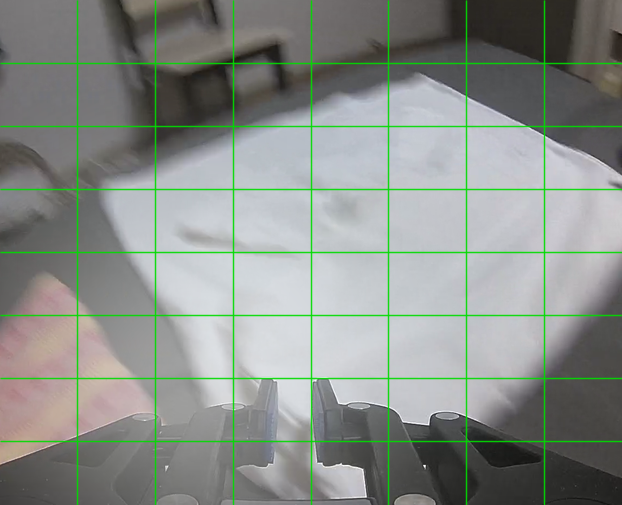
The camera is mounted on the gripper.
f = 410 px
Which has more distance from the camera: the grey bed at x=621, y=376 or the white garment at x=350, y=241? white garment
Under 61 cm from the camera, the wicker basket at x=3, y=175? No.
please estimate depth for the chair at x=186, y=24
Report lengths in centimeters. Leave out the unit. 130.8
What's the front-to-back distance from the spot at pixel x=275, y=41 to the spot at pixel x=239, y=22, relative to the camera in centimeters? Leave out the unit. 35.0
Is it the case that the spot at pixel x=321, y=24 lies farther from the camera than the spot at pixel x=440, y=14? No.
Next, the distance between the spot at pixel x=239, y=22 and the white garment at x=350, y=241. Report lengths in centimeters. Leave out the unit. 152.4
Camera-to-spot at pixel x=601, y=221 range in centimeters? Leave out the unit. 29.3
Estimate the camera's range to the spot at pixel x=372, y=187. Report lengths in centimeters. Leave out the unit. 33.5
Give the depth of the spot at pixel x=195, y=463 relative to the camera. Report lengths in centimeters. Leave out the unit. 7.0
